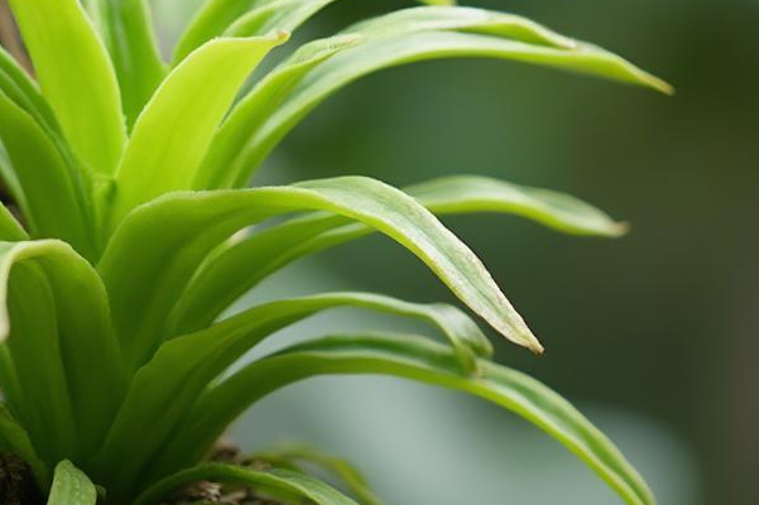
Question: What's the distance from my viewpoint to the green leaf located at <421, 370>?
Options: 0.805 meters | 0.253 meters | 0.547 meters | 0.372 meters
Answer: 0.372 meters

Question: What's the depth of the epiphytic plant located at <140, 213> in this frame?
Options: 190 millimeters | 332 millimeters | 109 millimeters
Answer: 332 millimeters

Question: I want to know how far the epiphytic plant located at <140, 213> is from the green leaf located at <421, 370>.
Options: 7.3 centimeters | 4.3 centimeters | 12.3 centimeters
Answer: 7.3 centimeters

